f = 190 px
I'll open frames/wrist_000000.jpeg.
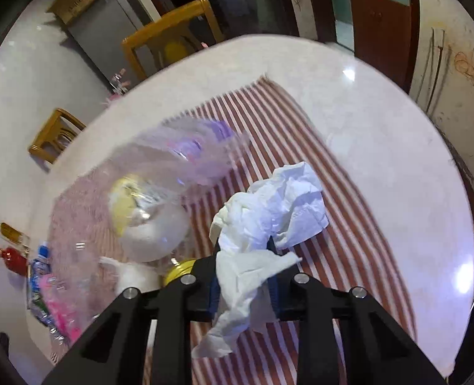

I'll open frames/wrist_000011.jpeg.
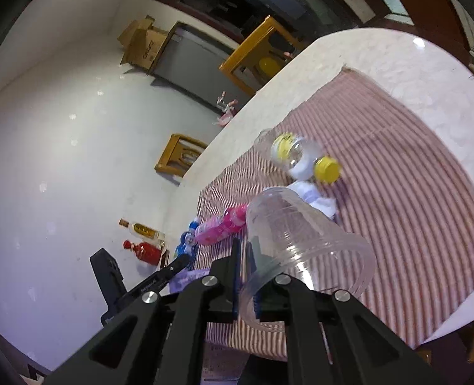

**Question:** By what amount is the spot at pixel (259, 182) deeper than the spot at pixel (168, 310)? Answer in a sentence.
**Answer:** I'd say 34.5 centimetres.

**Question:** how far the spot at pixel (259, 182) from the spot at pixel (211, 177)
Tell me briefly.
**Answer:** Just about 32.2 centimetres.

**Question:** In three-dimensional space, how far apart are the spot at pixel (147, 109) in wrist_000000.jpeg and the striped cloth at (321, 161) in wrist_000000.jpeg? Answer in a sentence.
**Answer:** I'd say 36.1 centimetres.

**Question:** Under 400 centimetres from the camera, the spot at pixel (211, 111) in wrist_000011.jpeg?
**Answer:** Yes

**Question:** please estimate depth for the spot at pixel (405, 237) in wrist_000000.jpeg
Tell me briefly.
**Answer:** About 10.2 centimetres from the camera.

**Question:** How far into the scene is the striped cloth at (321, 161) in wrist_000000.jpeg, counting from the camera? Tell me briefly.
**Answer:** 15.9 centimetres, roughly.

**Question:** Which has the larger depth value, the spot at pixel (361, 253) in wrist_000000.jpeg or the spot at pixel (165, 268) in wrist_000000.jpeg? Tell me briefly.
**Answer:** The spot at pixel (165, 268) in wrist_000000.jpeg, I'd say.

